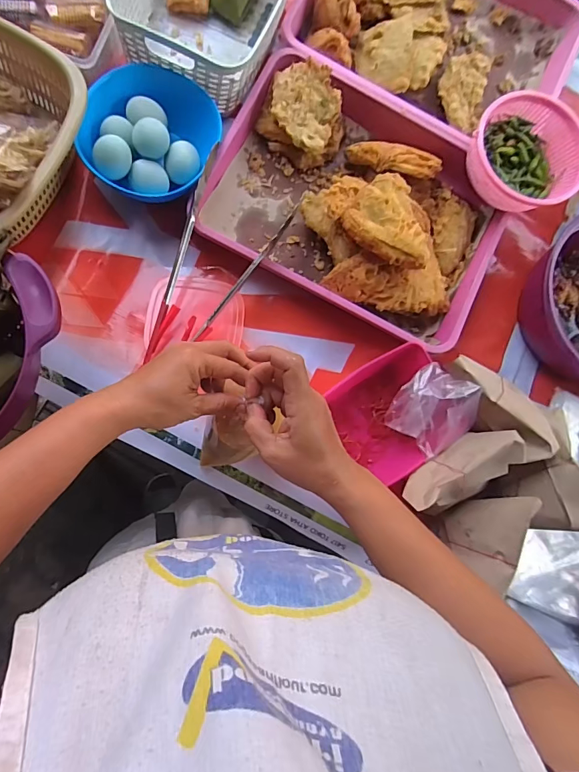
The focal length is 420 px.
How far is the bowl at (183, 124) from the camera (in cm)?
49.9
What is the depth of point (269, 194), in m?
0.465
